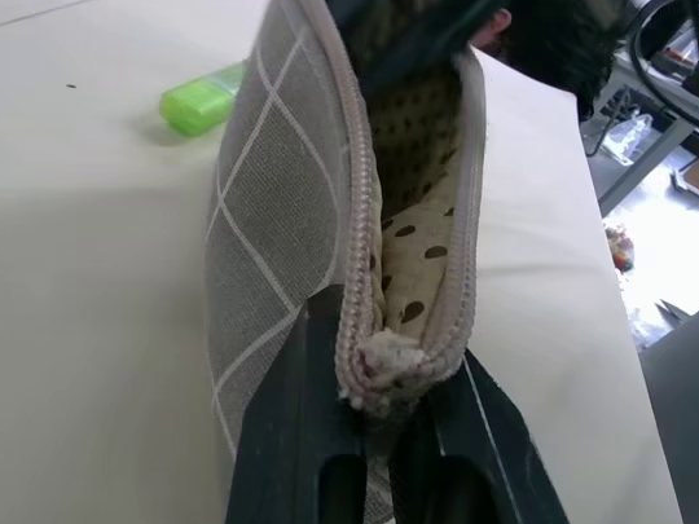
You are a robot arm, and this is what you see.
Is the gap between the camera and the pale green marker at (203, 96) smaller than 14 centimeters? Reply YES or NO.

NO.

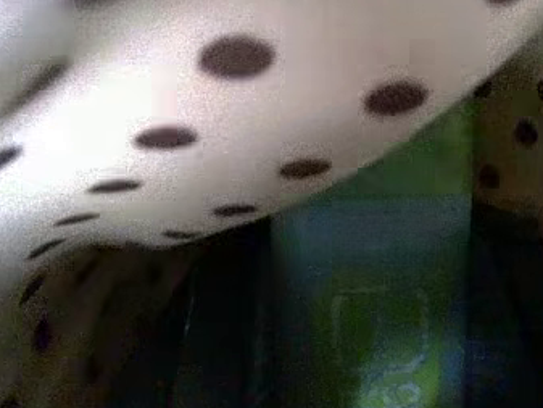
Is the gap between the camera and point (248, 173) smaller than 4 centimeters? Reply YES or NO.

NO.

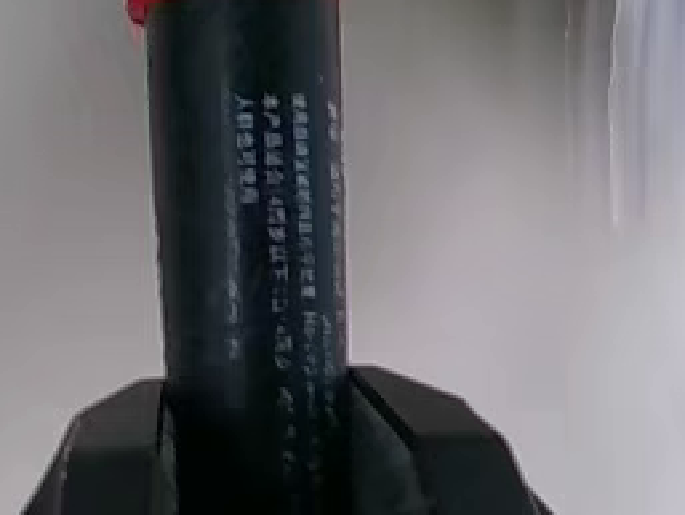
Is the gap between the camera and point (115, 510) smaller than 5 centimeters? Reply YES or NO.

NO.

